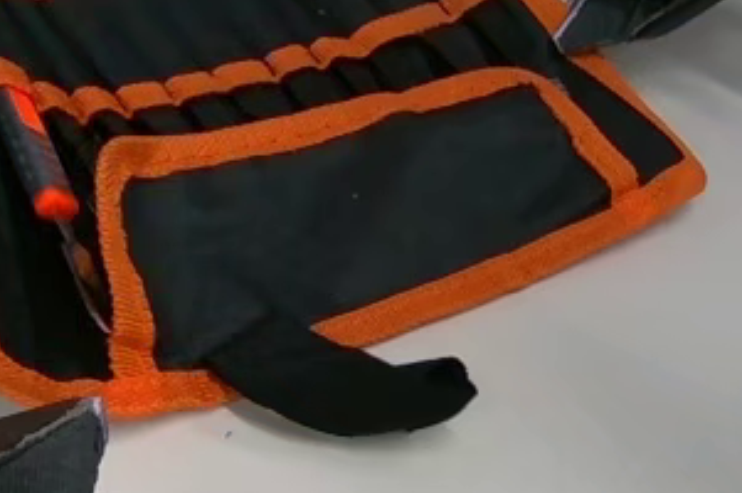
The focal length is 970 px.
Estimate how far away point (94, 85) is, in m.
0.262
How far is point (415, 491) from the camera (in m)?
0.196
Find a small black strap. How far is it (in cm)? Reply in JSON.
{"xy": [331, 388], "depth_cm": 20.9}
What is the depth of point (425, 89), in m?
0.269
